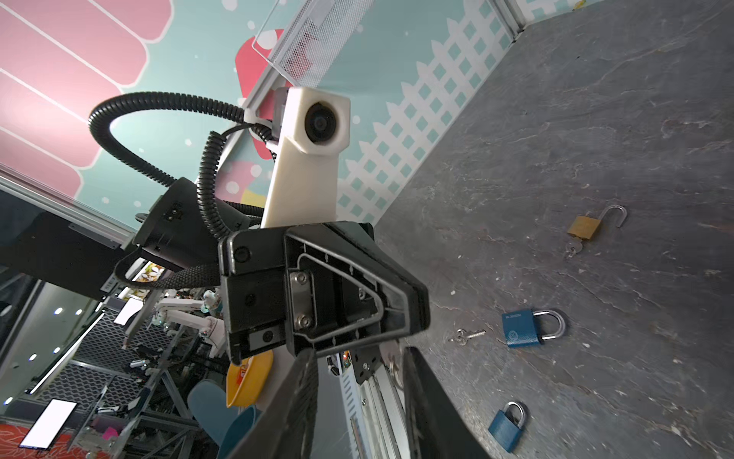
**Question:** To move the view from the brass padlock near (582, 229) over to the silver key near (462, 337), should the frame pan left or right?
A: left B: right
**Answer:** A

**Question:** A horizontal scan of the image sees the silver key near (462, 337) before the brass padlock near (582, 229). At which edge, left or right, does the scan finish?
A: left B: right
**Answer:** B

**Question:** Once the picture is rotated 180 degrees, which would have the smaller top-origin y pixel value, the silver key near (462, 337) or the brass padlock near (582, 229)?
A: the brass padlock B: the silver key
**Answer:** B

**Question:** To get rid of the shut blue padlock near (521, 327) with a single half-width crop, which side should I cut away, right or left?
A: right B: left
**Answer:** A

